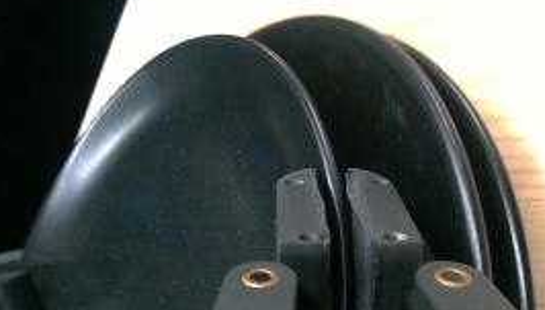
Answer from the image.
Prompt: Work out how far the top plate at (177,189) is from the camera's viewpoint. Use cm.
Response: 19.9

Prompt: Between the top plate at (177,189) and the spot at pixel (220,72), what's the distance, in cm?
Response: 5.7

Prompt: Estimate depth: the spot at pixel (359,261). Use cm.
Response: 8.0

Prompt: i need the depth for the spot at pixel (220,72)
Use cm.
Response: 17.5

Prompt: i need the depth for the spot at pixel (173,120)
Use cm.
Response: 20.5

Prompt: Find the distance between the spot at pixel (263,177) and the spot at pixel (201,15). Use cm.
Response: 24.4

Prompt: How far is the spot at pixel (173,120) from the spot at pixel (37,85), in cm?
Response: 69.7

